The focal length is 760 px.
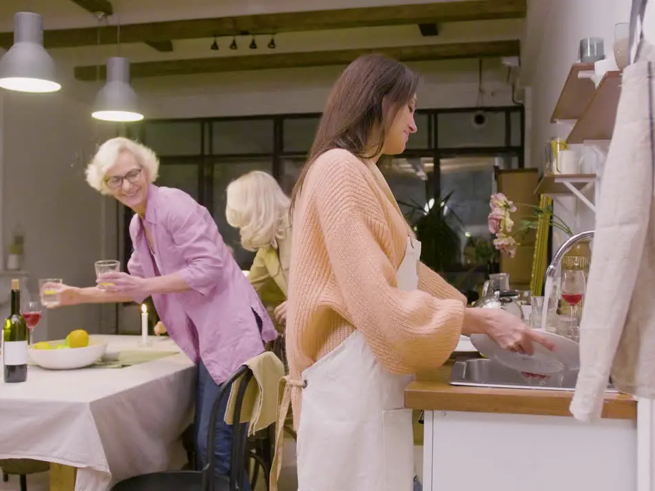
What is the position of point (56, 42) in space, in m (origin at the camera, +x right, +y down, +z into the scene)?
(-2.51, -1.89, 7.06)

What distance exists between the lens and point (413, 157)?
28.2ft

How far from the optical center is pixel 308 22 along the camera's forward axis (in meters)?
6.30

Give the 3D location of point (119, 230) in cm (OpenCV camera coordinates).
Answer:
(-255, -19, 930)

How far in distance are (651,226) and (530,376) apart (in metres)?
0.97

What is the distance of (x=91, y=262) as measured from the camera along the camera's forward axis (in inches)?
346

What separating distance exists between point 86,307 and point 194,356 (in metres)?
6.29

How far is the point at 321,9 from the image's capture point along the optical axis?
6.26 meters

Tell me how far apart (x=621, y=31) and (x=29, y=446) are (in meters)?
1.94

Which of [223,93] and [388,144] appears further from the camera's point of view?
[223,93]

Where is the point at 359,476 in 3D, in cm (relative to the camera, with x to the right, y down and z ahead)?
(6, 44, 144)

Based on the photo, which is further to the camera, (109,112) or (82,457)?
(109,112)

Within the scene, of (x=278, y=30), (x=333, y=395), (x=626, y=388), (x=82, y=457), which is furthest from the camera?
(x=278, y=30)

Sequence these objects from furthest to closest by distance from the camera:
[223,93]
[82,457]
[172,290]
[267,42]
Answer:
[223,93], [267,42], [172,290], [82,457]

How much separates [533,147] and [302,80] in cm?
281

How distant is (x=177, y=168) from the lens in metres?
9.27

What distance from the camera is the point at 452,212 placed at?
27.7 ft

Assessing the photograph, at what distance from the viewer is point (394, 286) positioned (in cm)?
142

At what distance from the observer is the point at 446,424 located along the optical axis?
1444 millimetres

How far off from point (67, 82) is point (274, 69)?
2241mm

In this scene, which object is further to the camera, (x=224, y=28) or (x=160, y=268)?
(x=224, y=28)

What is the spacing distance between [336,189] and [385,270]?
6.8 inches

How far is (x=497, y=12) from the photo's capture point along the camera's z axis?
6.03m
